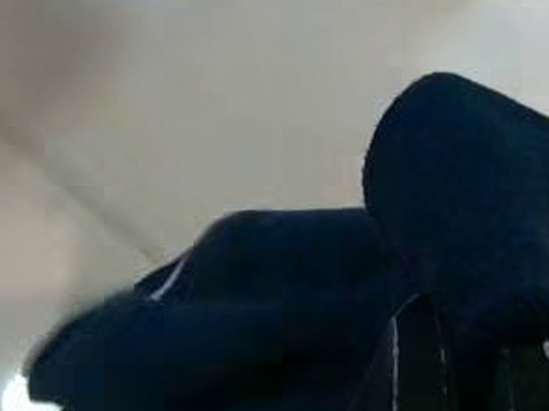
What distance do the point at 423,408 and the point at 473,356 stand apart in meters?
0.011

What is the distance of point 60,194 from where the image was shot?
831 mm

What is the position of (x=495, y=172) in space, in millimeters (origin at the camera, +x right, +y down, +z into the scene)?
(31, -5, 104)

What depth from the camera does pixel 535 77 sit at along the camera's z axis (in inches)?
32.09

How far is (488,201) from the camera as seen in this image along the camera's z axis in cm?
9.9

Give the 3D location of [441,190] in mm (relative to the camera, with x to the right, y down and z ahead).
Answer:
(24, -2, 107)

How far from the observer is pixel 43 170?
2.761 ft

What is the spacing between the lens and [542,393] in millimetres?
75

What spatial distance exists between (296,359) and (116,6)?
798mm

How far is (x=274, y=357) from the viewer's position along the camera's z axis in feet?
0.504

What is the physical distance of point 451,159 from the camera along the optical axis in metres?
0.112

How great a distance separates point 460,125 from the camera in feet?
0.383

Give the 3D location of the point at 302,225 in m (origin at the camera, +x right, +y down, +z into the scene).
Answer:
(0.007, 0.005, 0.179)

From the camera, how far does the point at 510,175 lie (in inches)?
4.06
